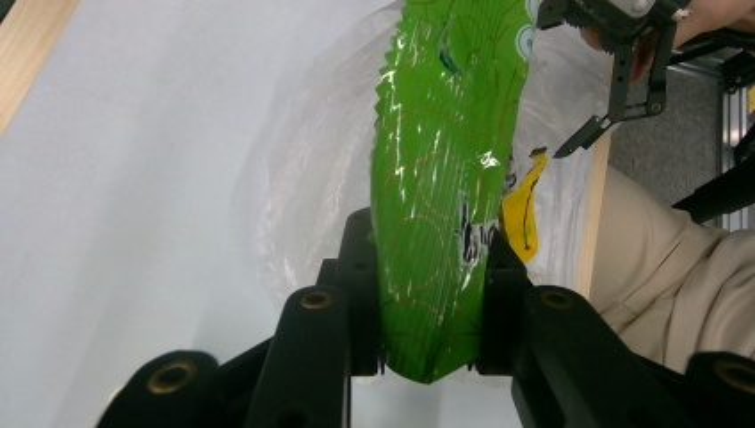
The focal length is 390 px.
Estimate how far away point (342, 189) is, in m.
0.34
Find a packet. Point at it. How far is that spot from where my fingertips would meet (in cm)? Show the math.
Where the fingertips would meet: at (410, 240), depth: about 11.4 cm
Packet: at (440, 188), depth: about 7.9 cm
Forward = object depth - fingertip depth = 7.9 - 11.4 = -3.5 cm
Right of the fingertips: about 0.3 cm
Down from the fingertips: about -1.3 cm
Distance = sqrt(forward^2 + right^2 + down^2) = sqrt((-3.5)^2 + 0.3^2 + (-1.3)^2) = 3.7 cm
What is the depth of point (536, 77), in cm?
39.4
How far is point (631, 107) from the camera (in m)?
0.28
